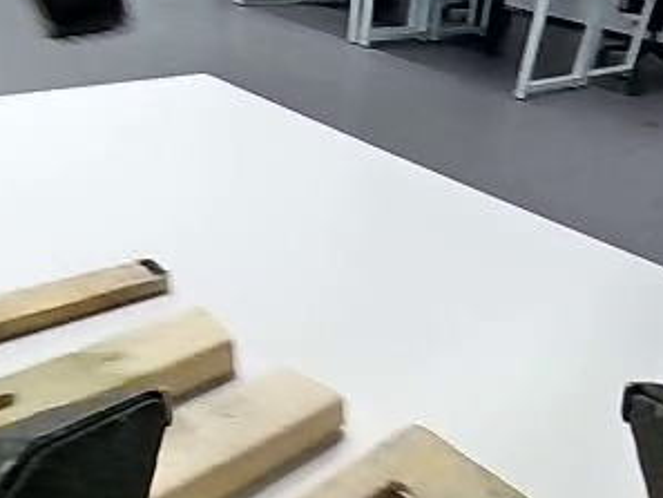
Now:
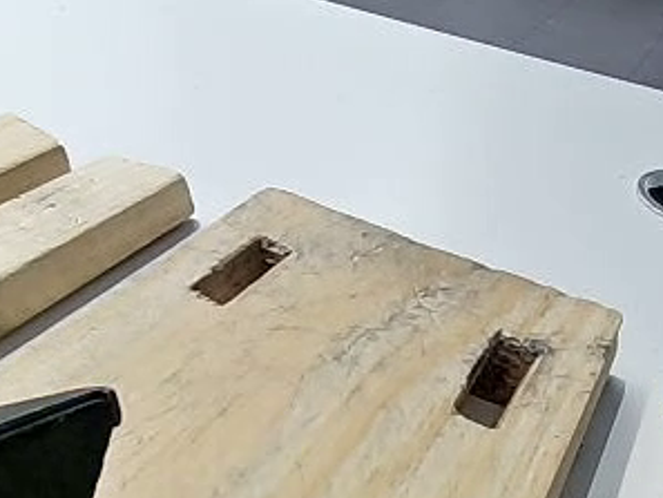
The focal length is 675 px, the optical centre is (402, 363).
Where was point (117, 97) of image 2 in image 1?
[307, 289]
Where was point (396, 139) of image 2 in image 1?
[547, 364]
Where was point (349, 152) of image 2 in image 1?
[499, 373]
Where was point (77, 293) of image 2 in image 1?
[230, 497]
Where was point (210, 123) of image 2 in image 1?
[380, 326]
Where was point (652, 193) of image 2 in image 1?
out of view
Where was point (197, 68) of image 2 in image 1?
[380, 265]
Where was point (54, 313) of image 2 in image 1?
out of view
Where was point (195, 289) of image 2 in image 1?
out of view
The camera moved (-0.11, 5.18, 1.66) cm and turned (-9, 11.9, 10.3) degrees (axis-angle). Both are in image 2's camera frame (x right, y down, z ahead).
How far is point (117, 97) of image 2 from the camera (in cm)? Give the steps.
In image 1: (307, 289)
Lens distortion: small
With the camera's turn undone = (307, 289) rotated by (9, -11.9, -10.3) degrees = (130, 205)
Parallax in y = 205 - 97 = 108 px
Pixels from centre = 205 - 363 = -158 px
Depth = (focal length * move down - pixels from centre * move ahead) / parallax = (675 * 5.18 - (-158) * 1.66) / 108 = (3496.5 - (-262.28)) / 108 = 3758.78 / 108 = 34.8 cm
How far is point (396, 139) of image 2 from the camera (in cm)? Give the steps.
In image 1: (547, 364)
Lens distortion: small
With the camera's turn undone = (547, 364) rotated by (9, -11.9, -10.3) degrees = (394, 245)
Parallax in y = 245 - 139 = 106 px
Pixels from centre = 245 - 363 = -118 px
Depth = (focal length * move down - pixels from centre * move ahead) / parallax = (675 * 5.18 - (-118) * 1.66) / 106 = (3496.5 - (-195.88)) / 106 = 3692.38 / 106 = 34.8 cm
